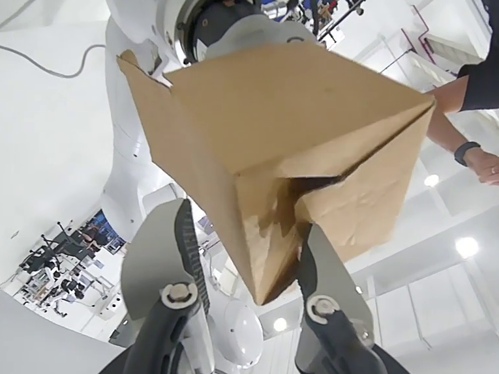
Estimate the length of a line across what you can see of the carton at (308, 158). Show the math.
Actual size ≈ 12.3 cm
Opposite edges: (251, 48), (358, 254)
Size in the image = √((358 - 251)² + (254 - 48)²) = 232 px
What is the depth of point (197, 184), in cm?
14.5
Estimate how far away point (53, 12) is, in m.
0.324
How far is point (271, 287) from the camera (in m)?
0.148
